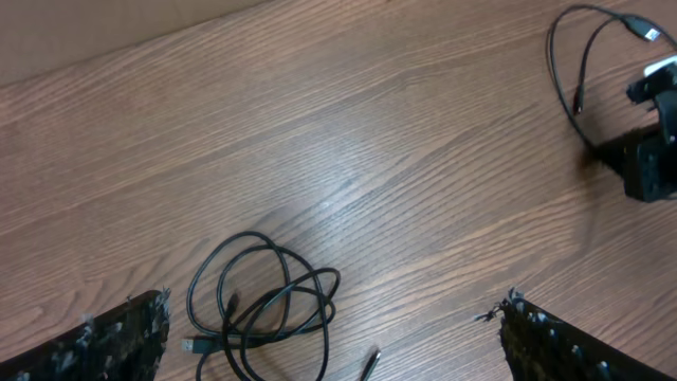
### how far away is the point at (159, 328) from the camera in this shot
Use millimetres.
92 mm from the camera.

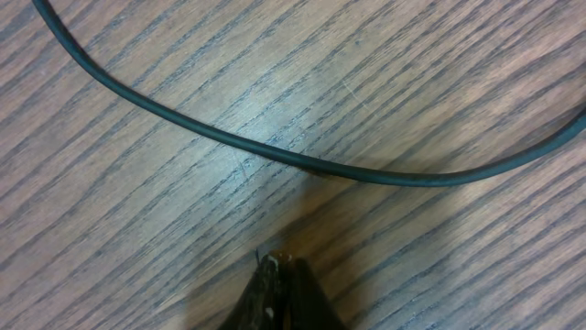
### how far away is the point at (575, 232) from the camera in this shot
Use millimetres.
96 mm from the camera.

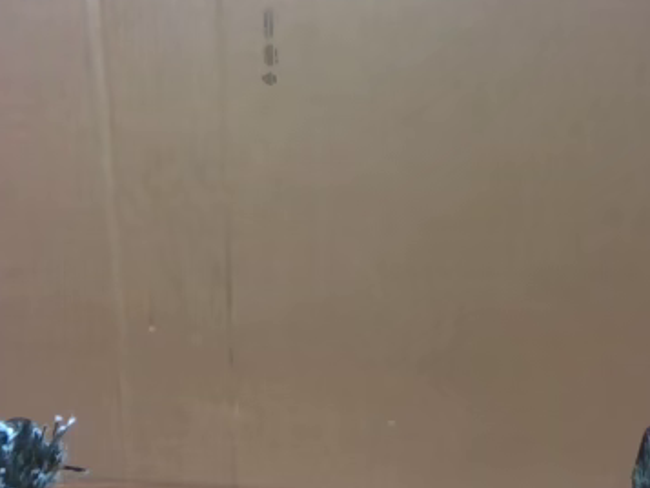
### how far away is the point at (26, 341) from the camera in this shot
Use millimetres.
751 mm from the camera.

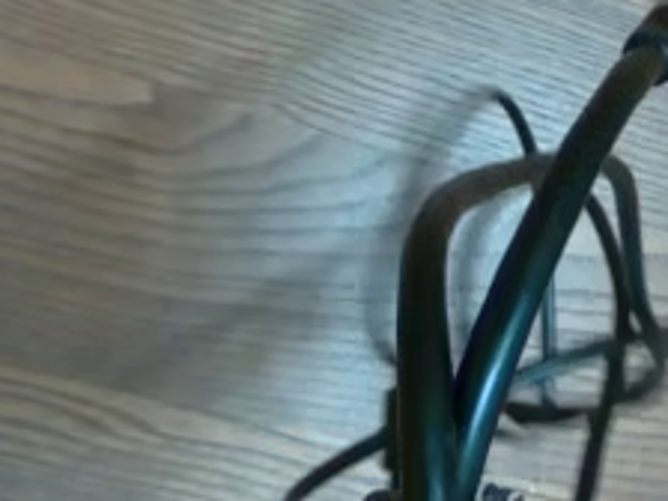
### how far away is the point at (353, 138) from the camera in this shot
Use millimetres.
408 mm from the camera.

